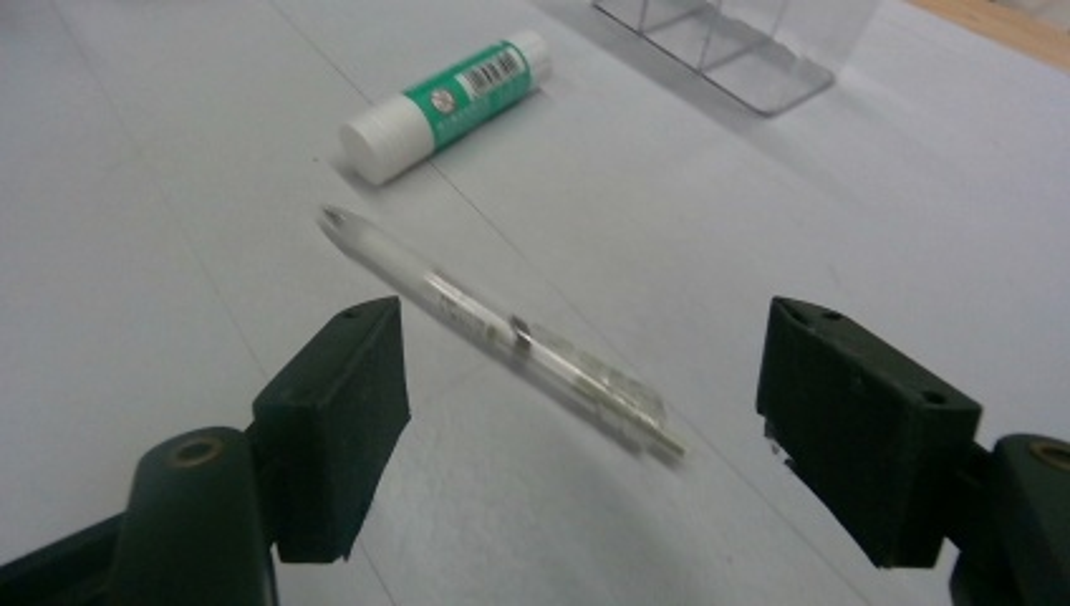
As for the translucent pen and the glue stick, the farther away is the glue stick.
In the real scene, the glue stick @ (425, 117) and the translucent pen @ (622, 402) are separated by one hundred twenty-nine millimetres, point to point.
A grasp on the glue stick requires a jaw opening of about twenty-four millimetres.
